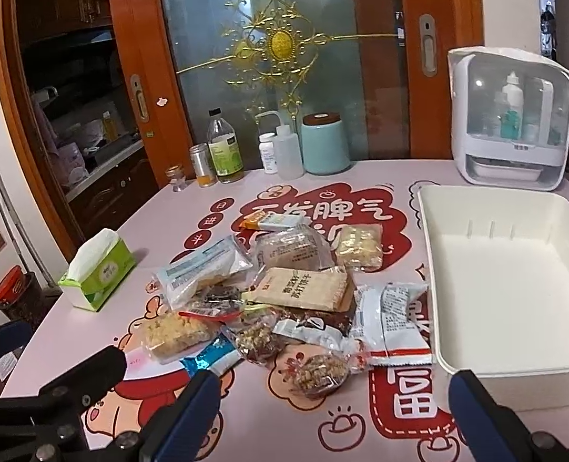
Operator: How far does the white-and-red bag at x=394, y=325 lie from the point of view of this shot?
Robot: 29.7 cm
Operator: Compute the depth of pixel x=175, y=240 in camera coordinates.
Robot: 63.5 cm
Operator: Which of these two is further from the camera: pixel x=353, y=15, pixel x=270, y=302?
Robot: pixel x=353, y=15
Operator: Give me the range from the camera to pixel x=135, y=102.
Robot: 89.4 cm
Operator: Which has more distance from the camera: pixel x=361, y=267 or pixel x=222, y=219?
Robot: pixel x=222, y=219
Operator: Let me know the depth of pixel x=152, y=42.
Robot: 75.2 cm
